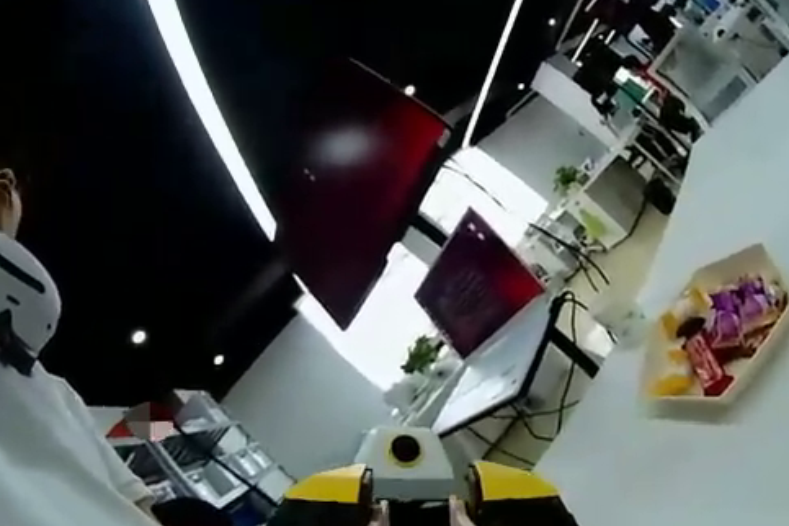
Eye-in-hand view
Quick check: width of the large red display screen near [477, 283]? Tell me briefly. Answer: Maybe 8.5 inches.
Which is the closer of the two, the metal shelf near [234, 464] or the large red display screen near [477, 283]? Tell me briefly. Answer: Going with the large red display screen.
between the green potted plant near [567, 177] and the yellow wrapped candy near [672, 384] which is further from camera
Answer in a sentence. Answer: The green potted plant is farther.
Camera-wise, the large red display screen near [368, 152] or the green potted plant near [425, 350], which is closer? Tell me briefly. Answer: Closer: the large red display screen
